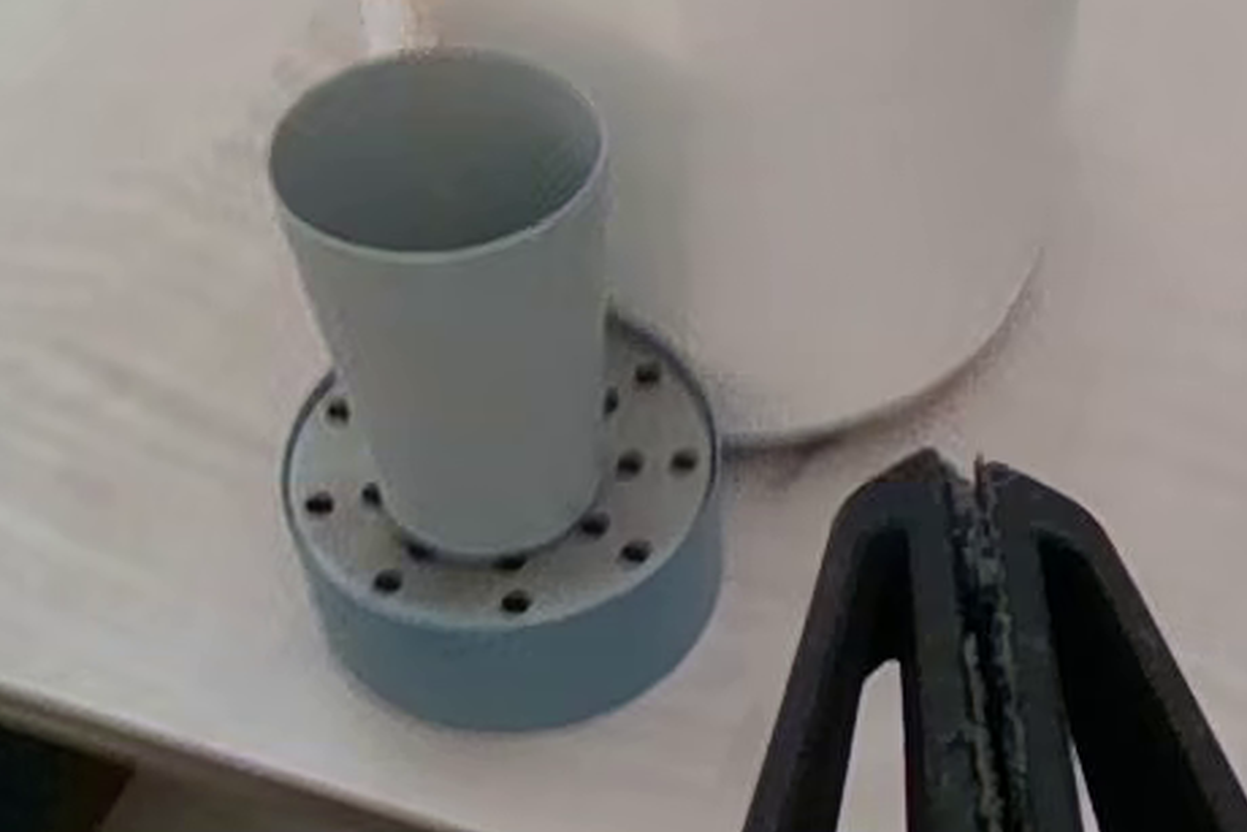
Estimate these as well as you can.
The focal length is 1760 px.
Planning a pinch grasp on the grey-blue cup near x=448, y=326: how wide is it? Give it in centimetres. 6.9 cm
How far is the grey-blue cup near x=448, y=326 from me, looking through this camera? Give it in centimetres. 38.9 cm
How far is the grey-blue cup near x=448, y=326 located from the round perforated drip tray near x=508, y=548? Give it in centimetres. 8.6 cm
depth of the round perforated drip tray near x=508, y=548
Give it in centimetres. 46.1 cm
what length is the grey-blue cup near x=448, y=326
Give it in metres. 0.126 m
